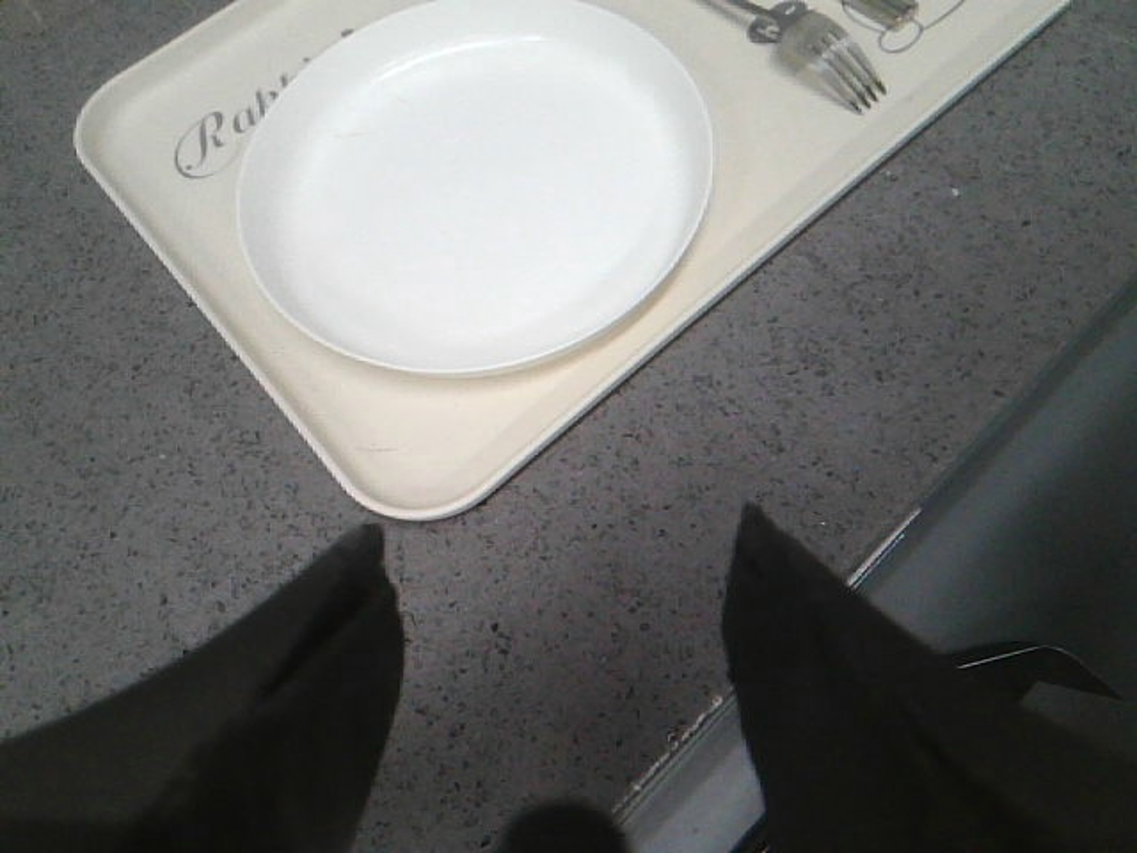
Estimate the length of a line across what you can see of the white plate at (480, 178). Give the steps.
Real size ≈ 18.2 cm
Edge pixels: (238, 187), (709, 187)
Size in the image = 709 − 238 = 471 px
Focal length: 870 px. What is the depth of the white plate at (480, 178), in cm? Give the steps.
Depth = focal length × real size ÷ size in the image = 870 × 18.2 ÷ 471 = 33.6 cm
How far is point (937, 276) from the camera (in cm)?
31.4
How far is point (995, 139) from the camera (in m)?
0.34
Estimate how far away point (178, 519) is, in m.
0.30
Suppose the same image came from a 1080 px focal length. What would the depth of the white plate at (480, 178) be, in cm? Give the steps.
Depth = focal length × real size ÷ size in the image = 1080 × 18.2 ÷ 471 = 41.7 cm
